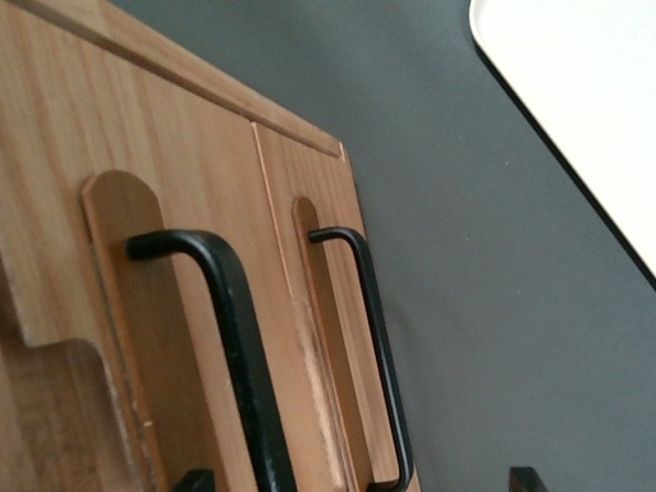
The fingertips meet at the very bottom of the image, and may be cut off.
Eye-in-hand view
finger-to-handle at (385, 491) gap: 6.3 in
